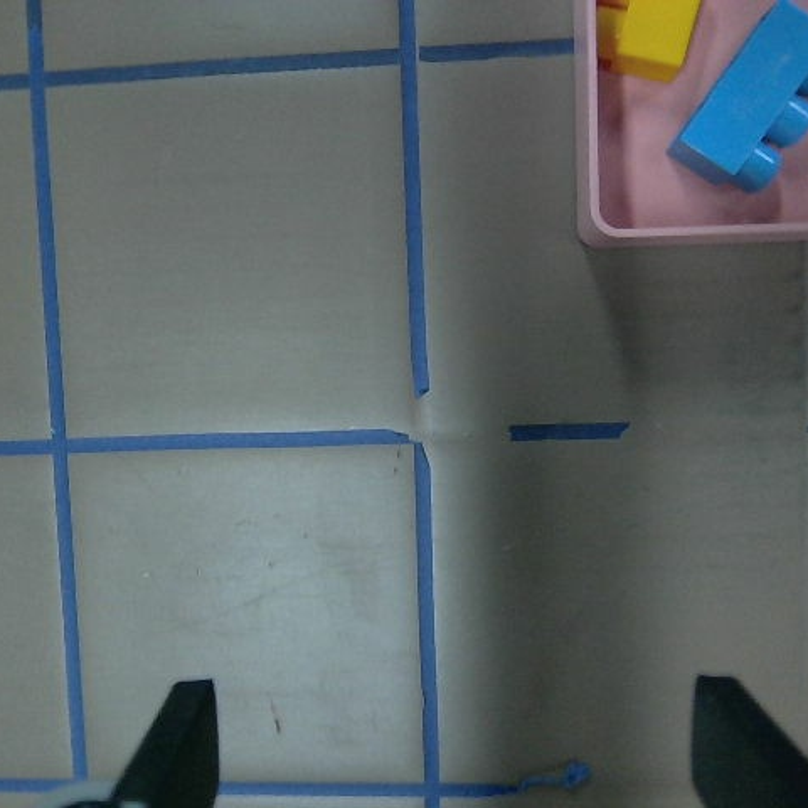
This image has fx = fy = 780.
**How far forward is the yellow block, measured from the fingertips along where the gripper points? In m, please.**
Around 0.306m forward.

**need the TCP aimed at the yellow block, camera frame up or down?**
Go up.

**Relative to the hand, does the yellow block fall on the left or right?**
From what I can see, right.

